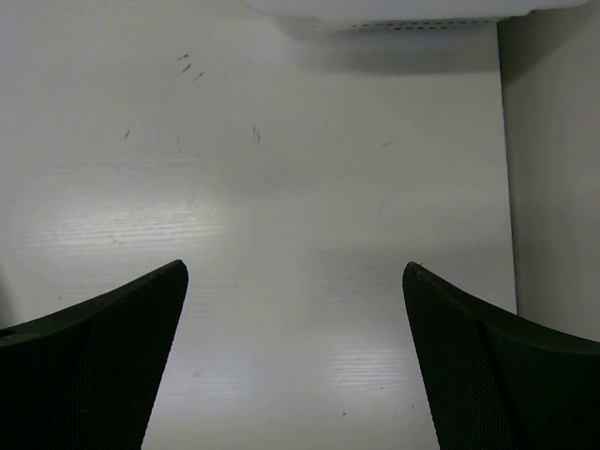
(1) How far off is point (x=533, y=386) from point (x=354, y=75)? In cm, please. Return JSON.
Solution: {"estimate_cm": 32.0}
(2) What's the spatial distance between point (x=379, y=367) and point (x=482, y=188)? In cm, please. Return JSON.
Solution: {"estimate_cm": 19.0}
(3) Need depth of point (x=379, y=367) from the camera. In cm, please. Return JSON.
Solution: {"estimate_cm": 33.5}
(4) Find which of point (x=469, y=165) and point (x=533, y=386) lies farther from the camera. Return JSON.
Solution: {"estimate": "point (x=469, y=165)"}
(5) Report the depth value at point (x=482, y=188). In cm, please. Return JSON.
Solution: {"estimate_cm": 33.9}
